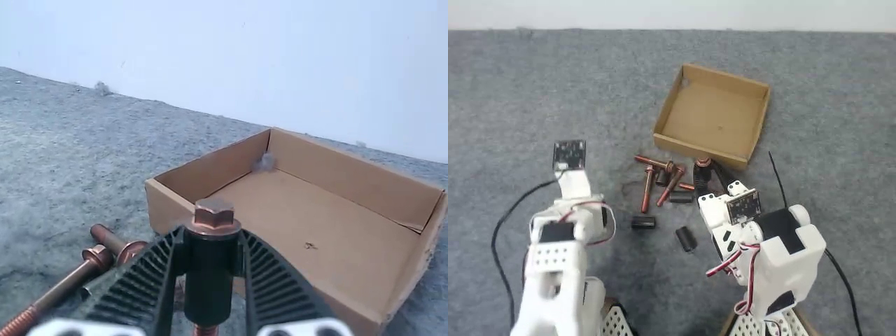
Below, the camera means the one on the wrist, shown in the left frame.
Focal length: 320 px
how far apart the black cylindrical sleeve at column 210, row 273 and the spot at pixel column 170, row 288
I need it in centimeters. Roughly is fine.
Answer:
About 2 centimeters.
How far from the camera would you say the copper hex-headed bolt at column 213, row 216 is, in centimeters? Roughly is fine.
Answer:
About 12 centimeters.
From this vantage point, how far off is the black cylindrical sleeve at column 210, row 273, in centimeters? Roughly is fine.
Answer:
About 12 centimeters.
Which of the spot at pixel column 307, row 41 or the spot at pixel column 49, row 107 is the shorter distance from the camera?
Answer:
The spot at pixel column 307, row 41.
Estimate depth: the spot at pixel column 170, row 288. I need it in centimeters. Roughly is fine.
Answer:
About 10 centimeters.
For this image, determine the depth of the spot at pixel column 222, row 293. I need it in centimeters. Roughly is fine.
Answer:
About 12 centimeters.
Would you say the spot at pixel column 158, row 266 is behind the spot at pixel column 416, row 101, depth-wise, from the camera's view? Reply YES or NO.
Answer:
NO.
